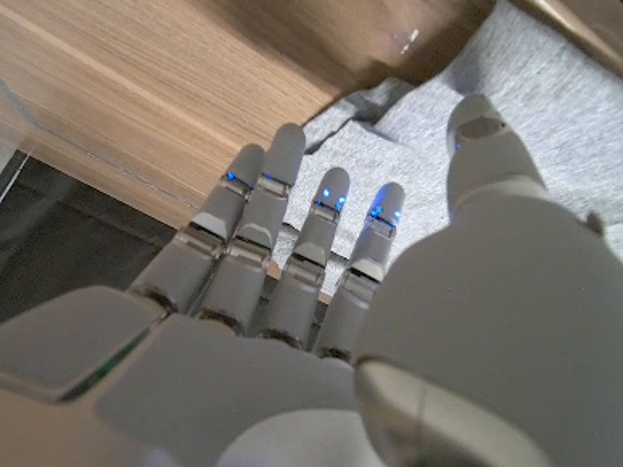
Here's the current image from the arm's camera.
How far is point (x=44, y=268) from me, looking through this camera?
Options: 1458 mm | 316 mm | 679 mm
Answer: 679 mm
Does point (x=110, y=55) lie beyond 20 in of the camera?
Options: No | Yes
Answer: No
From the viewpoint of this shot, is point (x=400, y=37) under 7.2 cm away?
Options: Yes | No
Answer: No
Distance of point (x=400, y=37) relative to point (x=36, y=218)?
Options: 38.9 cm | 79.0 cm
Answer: 79.0 cm
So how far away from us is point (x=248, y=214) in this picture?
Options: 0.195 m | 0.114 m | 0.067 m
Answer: 0.114 m
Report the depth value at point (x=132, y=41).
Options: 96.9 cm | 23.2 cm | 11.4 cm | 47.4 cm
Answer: 23.2 cm
